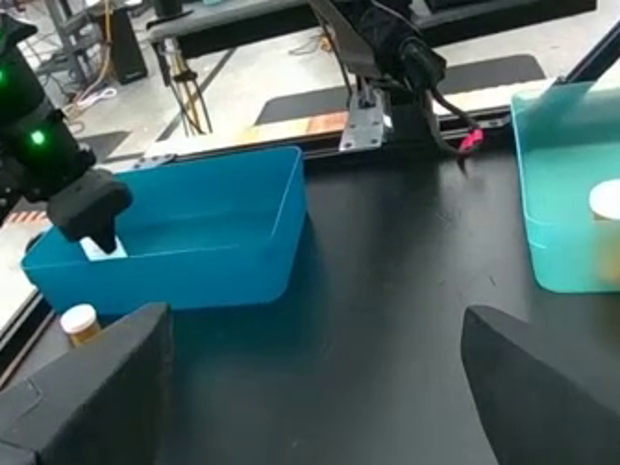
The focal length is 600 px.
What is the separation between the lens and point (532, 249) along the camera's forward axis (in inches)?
17.95

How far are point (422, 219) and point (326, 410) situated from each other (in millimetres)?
237

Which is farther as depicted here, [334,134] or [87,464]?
[334,134]

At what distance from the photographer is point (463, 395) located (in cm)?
40.3

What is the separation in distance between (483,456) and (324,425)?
102 millimetres

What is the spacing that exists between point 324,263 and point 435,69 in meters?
0.263

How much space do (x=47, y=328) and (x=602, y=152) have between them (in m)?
0.578

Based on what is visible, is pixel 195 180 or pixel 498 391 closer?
pixel 498 391

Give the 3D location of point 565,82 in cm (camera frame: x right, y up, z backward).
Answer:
(26.2, 15.5, -63.4)

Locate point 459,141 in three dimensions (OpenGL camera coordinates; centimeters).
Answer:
(16.7, 10.2, -68.6)

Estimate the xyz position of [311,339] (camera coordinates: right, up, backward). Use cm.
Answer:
(0.0, -8.5, -47.9)

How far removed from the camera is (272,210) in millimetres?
665

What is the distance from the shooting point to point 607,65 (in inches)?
24.38

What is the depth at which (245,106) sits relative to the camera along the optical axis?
341.8cm

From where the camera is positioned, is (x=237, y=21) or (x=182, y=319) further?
(x=237, y=21)

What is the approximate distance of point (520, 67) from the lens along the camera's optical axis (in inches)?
117.50

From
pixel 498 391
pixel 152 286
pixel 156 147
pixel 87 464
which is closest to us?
pixel 87 464

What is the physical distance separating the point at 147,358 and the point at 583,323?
0.412 metres

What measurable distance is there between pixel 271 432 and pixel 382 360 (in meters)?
0.097

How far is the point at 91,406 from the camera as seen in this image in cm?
6.8

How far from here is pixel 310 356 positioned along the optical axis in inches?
18.25

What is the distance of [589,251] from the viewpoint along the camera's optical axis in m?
0.437

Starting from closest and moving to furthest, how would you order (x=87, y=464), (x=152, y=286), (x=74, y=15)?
(x=87, y=464) < (x=152, y=286) < (x=74, y=15)
